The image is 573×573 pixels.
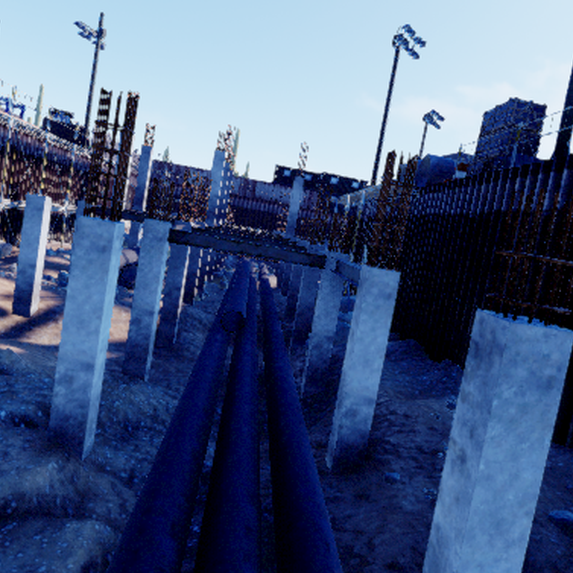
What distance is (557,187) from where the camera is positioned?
10695 mm

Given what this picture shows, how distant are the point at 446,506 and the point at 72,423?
674 cm

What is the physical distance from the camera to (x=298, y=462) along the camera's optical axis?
6977 mm

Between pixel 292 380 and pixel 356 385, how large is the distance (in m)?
2.23

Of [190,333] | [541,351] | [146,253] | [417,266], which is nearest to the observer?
[541,351]

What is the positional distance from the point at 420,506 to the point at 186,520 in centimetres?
376

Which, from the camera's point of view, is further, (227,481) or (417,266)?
(417,266)

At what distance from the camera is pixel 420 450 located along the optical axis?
9354 mm

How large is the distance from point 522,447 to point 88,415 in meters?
7.31

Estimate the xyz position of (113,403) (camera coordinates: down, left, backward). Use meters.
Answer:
(2.74, 4.00, -11.99)

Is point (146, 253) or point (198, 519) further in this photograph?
point (146, 253)

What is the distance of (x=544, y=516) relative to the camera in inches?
257

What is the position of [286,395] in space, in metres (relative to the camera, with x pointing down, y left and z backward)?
(2.15, -0.05, -9.68)

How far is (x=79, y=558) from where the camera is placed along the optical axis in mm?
6672

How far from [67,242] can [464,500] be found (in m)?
38.1

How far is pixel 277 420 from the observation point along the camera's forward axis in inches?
340

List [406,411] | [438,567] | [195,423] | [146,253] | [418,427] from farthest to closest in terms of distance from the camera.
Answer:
[146,253] → [406,411] → [418,427] → [195,423] → [438,567]

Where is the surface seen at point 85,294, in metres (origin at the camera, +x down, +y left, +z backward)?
(0.12, 3.30, -8.54)

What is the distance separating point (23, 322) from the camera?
18.1 meters

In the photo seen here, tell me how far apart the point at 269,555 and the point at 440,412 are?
215 inches

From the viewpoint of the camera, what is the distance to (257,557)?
5.12 m

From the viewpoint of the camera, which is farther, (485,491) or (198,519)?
(198,519)

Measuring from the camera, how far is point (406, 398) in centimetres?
1285
